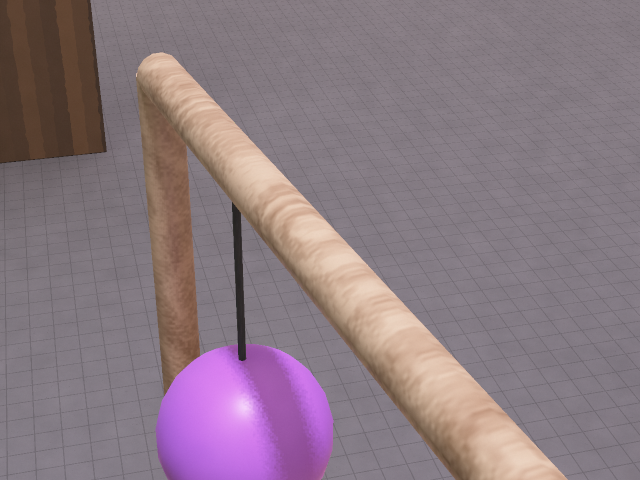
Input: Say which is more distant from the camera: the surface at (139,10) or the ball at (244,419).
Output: the surface at (139,10)
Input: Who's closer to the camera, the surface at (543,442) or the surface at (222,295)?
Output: the surface at (543,442)
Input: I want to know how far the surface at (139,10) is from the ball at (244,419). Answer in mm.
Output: 3573 mm
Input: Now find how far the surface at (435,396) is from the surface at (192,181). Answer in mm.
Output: 2433 mm
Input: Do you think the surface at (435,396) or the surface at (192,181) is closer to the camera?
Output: the surface at (435,396)
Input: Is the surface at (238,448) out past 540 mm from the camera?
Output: no
